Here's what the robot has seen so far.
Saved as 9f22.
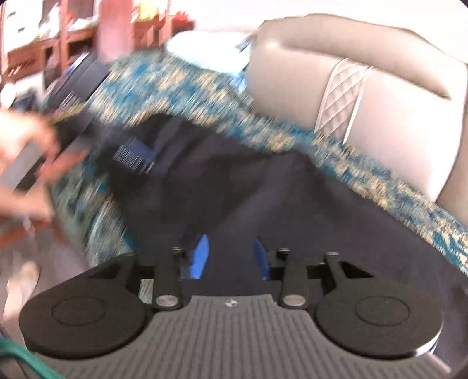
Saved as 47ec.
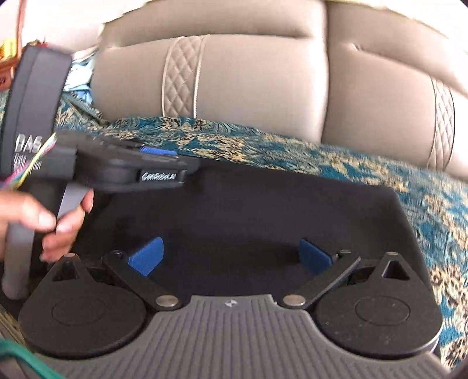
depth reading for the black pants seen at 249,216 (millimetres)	183
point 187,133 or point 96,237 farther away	point 187,133
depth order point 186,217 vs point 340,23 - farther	point 340,23
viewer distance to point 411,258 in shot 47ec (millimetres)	133
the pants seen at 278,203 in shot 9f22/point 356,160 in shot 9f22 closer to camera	pants seen at 278,203 in shot 9f22
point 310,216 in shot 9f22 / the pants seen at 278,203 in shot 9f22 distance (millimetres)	42
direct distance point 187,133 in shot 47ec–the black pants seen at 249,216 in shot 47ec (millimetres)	279
